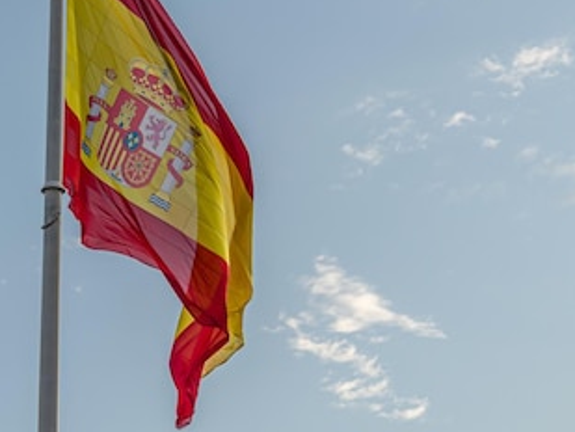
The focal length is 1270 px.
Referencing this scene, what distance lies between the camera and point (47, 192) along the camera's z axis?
10.6m

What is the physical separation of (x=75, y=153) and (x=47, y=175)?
0.82 metres

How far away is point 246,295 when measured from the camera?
1229cm

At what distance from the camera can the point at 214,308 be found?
37.9 feet

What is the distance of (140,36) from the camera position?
11960 mm

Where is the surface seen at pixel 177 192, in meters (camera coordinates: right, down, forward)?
(-1.02, -0.22, 11.72)

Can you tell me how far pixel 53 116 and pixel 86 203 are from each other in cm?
103

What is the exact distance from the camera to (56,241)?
10474mm

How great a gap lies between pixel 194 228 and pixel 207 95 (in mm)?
1451

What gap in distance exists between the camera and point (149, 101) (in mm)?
11778

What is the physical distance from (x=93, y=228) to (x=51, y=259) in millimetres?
1004

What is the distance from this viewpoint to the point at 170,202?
11.6 meters

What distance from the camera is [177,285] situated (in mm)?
11511

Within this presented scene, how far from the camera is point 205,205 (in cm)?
1186

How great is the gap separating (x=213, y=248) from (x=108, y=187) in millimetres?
1126

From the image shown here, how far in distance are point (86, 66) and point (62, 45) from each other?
0.69 m

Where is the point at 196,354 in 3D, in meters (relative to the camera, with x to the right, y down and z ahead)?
(-0.86, 1.30, 11.97)

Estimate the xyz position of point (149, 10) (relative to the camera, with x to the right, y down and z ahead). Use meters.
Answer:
(-1.33, -1.98, 12.11)
